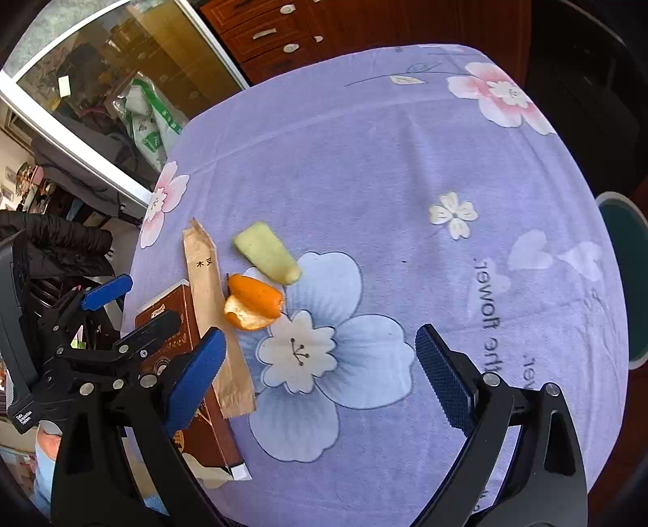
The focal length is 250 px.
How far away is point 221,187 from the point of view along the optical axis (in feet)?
0.903

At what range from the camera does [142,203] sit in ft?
1.773

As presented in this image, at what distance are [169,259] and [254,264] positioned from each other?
0.141 metres

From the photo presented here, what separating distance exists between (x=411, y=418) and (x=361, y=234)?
0.466 ft

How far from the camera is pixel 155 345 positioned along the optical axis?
0.123 m

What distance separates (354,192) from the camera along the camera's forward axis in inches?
8.24

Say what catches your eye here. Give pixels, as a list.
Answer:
- sleeve [215, 324]
- brown box [178, 337]
- teal trash bin [624, 280]

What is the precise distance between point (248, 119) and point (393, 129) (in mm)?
219

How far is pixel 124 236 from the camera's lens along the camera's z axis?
126.4 cm

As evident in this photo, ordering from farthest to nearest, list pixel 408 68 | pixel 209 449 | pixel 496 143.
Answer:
pixel 408 68 > pixel 496 143 > pixel 209 449

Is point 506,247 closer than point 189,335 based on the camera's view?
Yes

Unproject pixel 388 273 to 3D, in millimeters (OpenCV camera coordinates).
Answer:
(49, 9, 176)

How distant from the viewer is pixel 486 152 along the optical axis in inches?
7.04

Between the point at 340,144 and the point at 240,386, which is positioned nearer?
the point at 240,386

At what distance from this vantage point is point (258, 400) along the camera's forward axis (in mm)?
173

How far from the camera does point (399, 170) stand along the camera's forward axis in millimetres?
202

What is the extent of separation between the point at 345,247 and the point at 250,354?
0.116 metres

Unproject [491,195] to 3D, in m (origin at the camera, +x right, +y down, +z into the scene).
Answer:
(0.141, -0.054, 0.165)
